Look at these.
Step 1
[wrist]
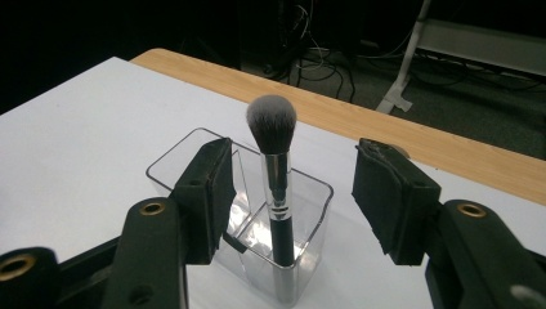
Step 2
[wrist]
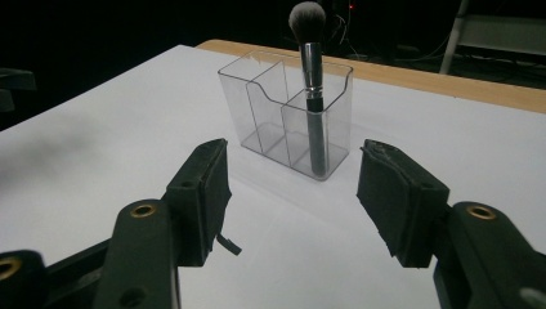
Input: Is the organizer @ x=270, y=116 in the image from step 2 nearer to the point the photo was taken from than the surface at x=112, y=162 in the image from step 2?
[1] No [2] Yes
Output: 2
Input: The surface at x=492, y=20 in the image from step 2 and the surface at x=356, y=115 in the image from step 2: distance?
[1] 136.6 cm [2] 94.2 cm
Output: 1
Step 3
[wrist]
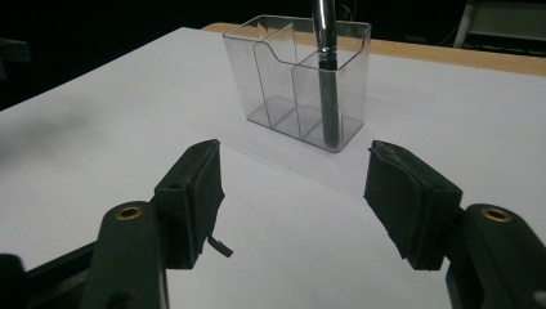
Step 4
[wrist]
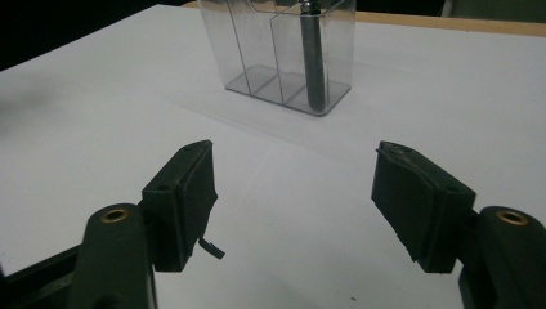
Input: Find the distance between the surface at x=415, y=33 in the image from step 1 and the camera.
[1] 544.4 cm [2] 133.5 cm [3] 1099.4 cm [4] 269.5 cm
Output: 2
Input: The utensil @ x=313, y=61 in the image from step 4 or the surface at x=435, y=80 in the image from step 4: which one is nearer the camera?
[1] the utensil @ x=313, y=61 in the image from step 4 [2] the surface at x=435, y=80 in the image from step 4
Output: 1
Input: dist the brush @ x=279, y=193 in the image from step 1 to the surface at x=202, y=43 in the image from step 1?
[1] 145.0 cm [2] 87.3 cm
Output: 1
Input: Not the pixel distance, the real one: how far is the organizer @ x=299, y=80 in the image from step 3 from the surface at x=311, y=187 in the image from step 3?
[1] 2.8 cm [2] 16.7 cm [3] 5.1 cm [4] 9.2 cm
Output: 4
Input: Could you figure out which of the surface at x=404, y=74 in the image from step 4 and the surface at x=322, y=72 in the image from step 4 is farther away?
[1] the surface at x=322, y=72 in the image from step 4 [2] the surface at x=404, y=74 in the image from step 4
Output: 2
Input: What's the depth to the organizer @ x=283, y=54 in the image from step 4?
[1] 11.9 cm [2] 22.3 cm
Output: 2
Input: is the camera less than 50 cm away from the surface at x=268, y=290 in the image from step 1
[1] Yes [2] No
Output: 1
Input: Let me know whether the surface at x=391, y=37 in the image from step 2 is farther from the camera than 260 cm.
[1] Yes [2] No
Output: 2
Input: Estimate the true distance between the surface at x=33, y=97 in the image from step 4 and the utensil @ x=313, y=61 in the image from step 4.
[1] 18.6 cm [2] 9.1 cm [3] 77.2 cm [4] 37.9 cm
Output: 4
